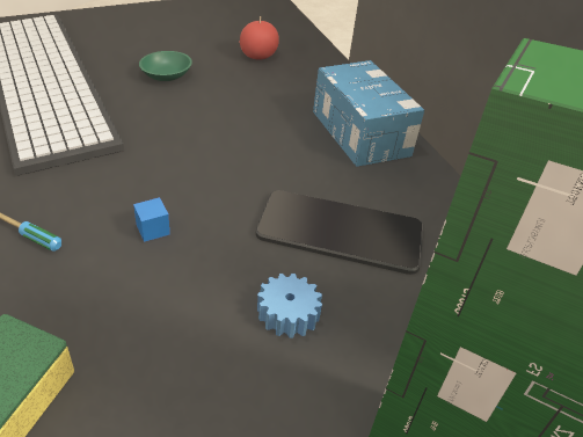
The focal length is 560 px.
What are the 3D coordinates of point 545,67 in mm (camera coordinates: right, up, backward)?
(98, 60, -235)

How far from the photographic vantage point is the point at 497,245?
0.854ft

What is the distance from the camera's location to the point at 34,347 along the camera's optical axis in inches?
15.59

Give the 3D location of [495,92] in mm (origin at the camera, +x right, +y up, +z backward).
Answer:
(75, 48, -221)

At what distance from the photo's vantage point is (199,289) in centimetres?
50.7

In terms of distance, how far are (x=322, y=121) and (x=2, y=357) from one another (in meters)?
0.481

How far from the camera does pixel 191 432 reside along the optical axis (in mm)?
406

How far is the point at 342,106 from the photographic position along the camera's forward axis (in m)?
0.668

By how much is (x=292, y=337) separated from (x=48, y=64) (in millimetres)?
567

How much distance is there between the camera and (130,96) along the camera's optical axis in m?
0.750

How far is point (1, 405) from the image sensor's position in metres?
0.360

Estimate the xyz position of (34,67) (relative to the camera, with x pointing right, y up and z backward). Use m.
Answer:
(-0.377, 0.221, -0.763)

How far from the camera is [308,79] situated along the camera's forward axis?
2.686 ft

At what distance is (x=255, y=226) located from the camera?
57.6 centimetres
